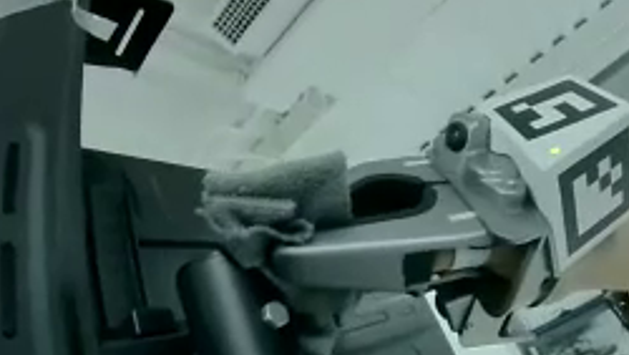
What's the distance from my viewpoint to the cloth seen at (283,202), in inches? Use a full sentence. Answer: The z-distance from the camera to the cloth seen at (283,202) is 6.5 in.
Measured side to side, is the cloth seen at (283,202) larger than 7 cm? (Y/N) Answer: N
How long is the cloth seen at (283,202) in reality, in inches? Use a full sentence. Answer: Physically, the cloth seen at (283,202) is about 2.5 in in length.
